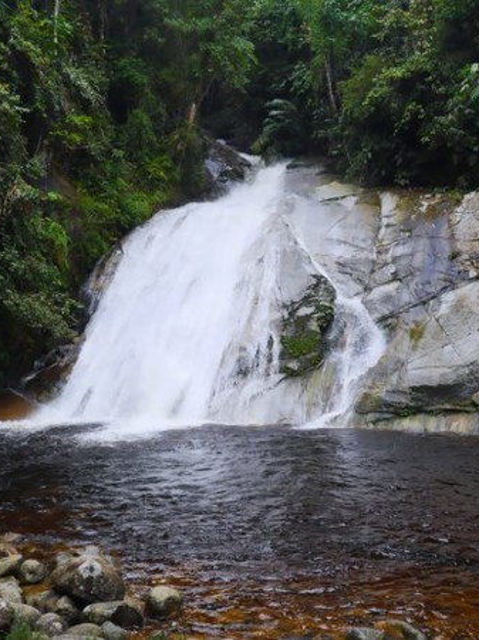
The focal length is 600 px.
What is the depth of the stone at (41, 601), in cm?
431.6
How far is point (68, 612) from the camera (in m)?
4.184
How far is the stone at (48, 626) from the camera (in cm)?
395.9
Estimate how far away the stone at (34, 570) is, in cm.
482.8
